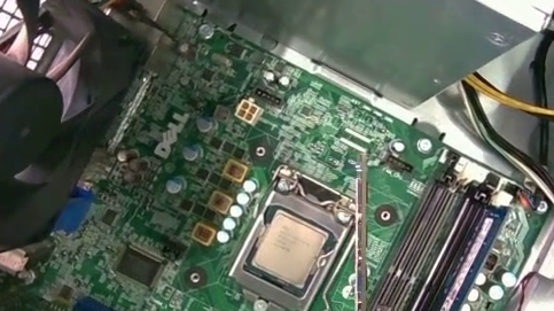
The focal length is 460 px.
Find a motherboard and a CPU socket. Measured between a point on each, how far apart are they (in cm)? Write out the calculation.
Motherboard: pixel (207, 266), depth ≈ 24.1 cm
CPU socket: pixel (304, 223), depth ≈ 23.9 cm
Gap in the image plane ≈ 5.7 cm
Depth gap = 24.1 - 23.9 = 0.2 cm
Total distance = √(gap in the image plane² + depth gap²) = √(5.7² + 0.2²) = 5.7 cm
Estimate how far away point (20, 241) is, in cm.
17.0
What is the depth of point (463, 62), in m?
0.147
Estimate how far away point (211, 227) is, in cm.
23.6
